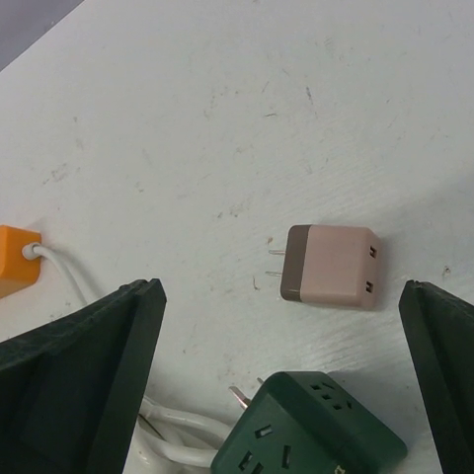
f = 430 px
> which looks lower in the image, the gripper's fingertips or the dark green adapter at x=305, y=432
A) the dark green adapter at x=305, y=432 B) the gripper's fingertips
A
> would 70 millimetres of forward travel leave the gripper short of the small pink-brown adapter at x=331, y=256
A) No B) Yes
A
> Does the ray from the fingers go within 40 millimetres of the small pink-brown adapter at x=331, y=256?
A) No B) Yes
A
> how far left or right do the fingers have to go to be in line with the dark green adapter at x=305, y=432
right: 9 millimetres
